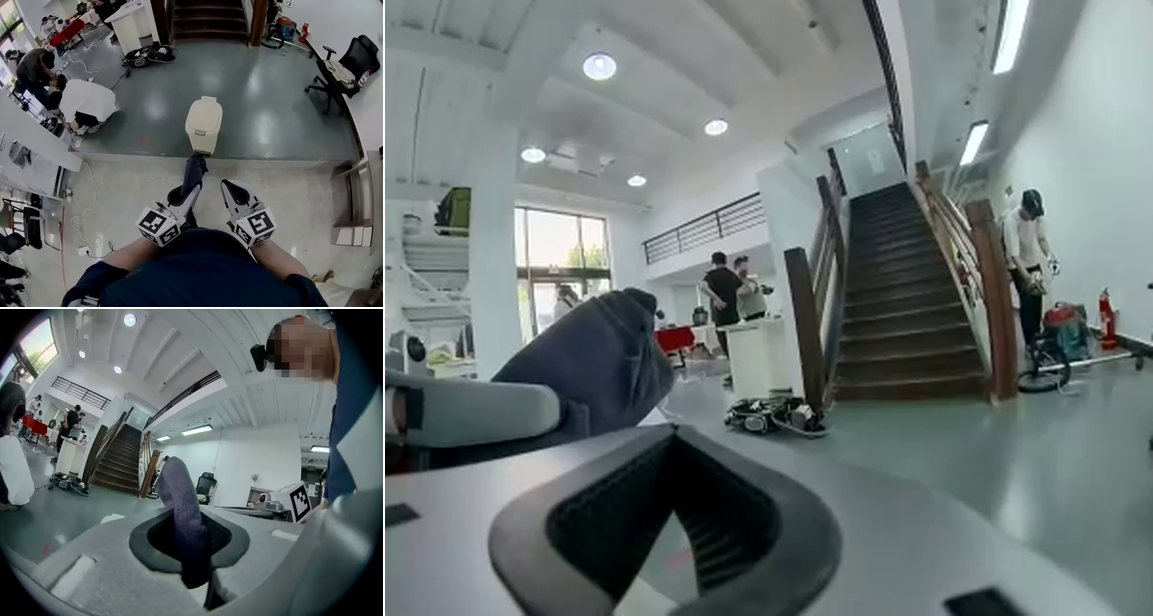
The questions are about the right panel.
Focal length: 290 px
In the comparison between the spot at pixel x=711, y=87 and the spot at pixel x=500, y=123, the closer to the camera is the spot at pixel x=500, y=123.
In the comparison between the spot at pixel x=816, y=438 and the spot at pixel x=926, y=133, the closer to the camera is the spot at pixel x=816, y=438.
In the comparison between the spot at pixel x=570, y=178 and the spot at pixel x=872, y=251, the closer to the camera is the spot at pixel x=872, y=251.
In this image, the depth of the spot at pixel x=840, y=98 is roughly 5.60 m.
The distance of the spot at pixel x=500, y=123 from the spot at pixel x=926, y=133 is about 3.87 m.
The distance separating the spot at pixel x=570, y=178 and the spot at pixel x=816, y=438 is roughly 7.81 m.
